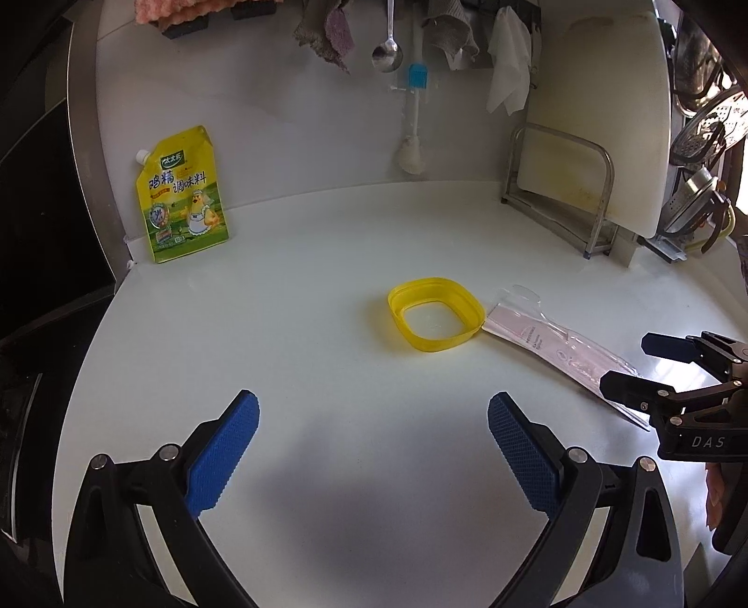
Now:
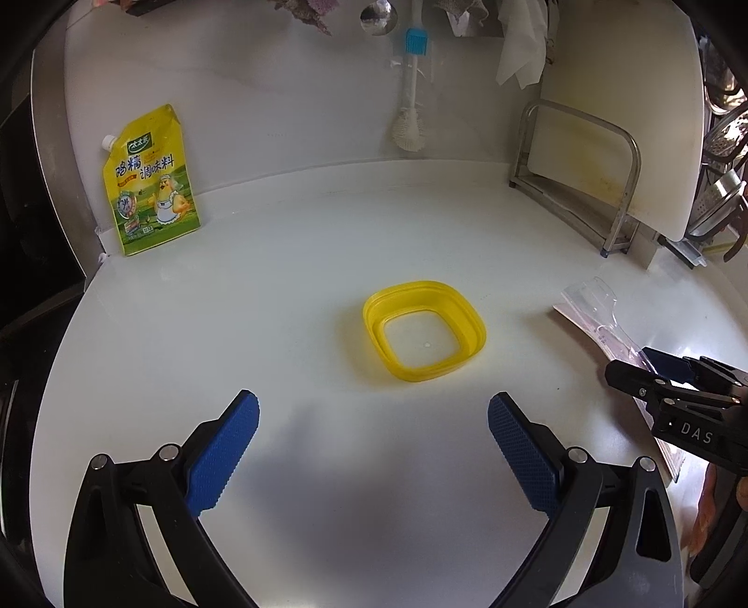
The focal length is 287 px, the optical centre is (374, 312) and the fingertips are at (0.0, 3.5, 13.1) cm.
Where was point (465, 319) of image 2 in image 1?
[467, 306]
